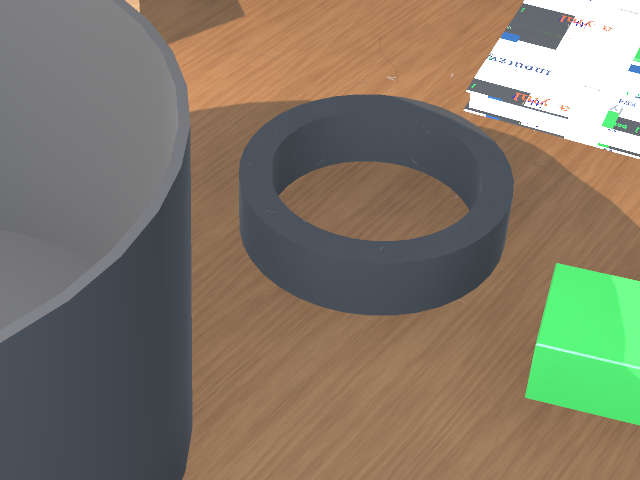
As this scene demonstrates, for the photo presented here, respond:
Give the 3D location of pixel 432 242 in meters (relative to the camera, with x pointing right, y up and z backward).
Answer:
(0.038, -0.001, -0.432)

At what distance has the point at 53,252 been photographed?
1.483ft

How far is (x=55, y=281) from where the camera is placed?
1.446ft

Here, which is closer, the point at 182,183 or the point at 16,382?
the point at 16,382

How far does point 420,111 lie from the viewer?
19.30 inches

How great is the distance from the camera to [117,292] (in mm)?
290

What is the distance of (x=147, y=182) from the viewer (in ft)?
1.29

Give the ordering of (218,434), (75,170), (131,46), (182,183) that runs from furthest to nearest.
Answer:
(75,170) → (218,434) → (131,46) → (182,183)

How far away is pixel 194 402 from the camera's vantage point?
40.6 cm

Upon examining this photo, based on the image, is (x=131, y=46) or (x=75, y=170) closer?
(x=131, y=46)

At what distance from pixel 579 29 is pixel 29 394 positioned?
36.0 cm

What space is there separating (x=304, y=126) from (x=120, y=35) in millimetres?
122

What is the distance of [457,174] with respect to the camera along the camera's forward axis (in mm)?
486

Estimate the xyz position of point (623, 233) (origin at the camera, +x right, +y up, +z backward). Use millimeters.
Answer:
(113, 2, -477)

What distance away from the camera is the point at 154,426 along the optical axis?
33.9 cm

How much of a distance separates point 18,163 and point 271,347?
0.351ft

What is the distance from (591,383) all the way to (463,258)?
0.206ft

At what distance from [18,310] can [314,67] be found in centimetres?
18.7

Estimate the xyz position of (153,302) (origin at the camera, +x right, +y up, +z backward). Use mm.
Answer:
(-40, -15, -312)

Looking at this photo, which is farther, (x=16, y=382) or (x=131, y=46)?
(x=131, y=46)

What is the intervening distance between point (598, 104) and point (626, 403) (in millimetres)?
162

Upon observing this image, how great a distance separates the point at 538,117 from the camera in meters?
0.52

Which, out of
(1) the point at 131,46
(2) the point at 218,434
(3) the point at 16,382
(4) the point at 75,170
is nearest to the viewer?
(3) the point at 16,382
